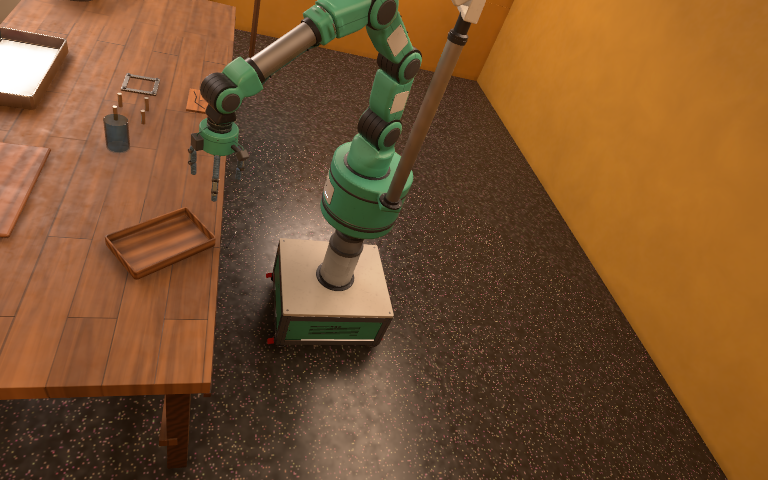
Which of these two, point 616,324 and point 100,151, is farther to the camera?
point 616,324

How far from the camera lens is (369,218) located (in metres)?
1.90

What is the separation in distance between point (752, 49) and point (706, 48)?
0.29m

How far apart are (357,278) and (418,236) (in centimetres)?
98.2

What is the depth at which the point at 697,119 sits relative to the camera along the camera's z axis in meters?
2.97

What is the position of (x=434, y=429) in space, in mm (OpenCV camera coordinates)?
(248, 930, 2321)

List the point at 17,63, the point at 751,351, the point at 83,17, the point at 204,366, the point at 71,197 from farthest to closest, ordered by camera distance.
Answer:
the point at 751,351
the point at 83,17
the point at 17,63
the point at 71,197
the point at 204,366

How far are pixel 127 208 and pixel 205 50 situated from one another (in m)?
1.28

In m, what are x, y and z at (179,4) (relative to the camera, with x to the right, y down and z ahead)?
(-1.213, -1.397, 2.806)

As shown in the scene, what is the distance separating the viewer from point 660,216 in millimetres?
3162

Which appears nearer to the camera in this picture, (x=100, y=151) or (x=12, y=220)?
(x=12, y=220)

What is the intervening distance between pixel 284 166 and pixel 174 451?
6.925ft

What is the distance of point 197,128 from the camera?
2037 mm

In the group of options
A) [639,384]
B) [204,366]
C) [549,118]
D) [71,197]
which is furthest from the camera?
[549,118]

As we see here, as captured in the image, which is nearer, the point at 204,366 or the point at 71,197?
the point at 204,366

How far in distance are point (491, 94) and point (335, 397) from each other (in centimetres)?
409.5

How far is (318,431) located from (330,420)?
77mm

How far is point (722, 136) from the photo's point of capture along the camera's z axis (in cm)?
281.1

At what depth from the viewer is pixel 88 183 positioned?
1643mm

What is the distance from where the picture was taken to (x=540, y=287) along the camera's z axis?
3.32m

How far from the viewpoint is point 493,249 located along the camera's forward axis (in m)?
3.46

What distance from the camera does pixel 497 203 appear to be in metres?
3.90

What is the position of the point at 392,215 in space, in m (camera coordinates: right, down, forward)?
(0.035, -0.101, 1.955)
